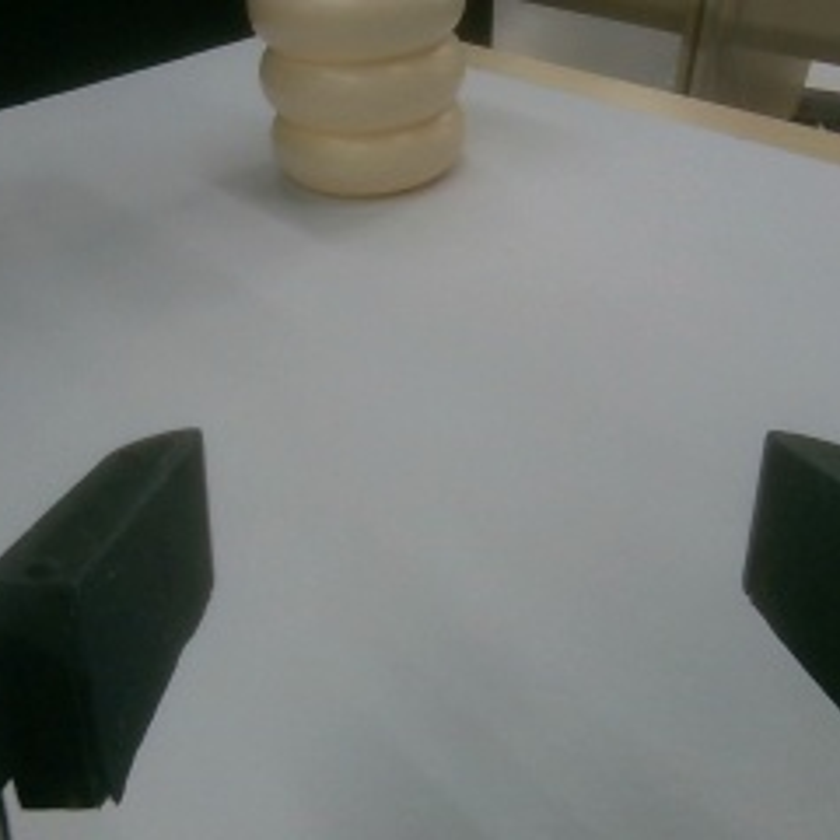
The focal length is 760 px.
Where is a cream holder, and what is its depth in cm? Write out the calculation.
Position in the image: (365, 61)
Edge pixels: (271, 98), (453, 98)
Size in the image = 453 − 271 = 182 px
True size ≈ 8.9 cm
Distance from the camera = focal length × true size / size in the image = 760 × 8.9 / 182 = 37.2 cm
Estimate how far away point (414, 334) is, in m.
0.296
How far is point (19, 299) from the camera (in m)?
0.332
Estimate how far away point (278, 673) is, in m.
0.191
